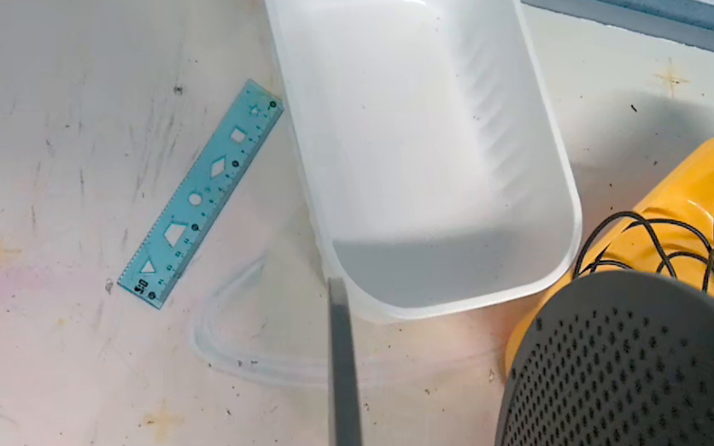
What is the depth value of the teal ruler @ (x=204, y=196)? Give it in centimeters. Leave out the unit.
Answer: 38.4
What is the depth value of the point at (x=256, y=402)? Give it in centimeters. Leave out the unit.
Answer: 34.4
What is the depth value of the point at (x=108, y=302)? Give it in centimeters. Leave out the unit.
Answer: 34.8
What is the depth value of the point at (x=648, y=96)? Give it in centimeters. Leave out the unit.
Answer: 49.4
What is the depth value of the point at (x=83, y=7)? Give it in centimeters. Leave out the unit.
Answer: 41.5
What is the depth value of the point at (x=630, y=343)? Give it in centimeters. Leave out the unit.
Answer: 11.6
